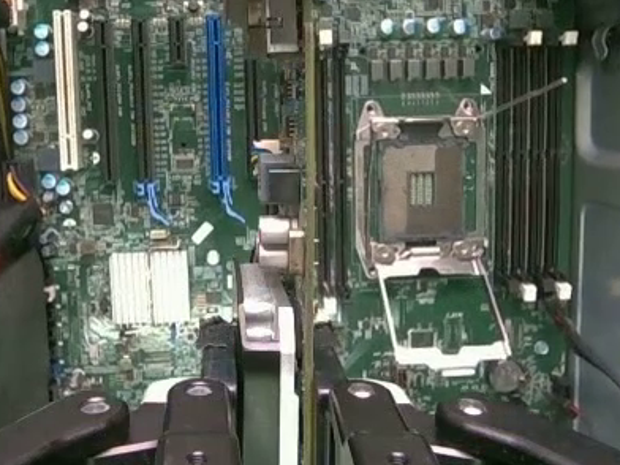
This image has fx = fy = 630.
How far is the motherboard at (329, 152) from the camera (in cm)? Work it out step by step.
Real span ~ 31.9 cm
Edges: (15, 152), (571, 152)
Span in the image = 571 - 15 = 556 px
Distance = focal length * real span / span in the image = 630 * 31.9 / 556 = 36.1 cm
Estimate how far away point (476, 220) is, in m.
0.361
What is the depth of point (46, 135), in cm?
34.7
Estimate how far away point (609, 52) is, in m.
0.332
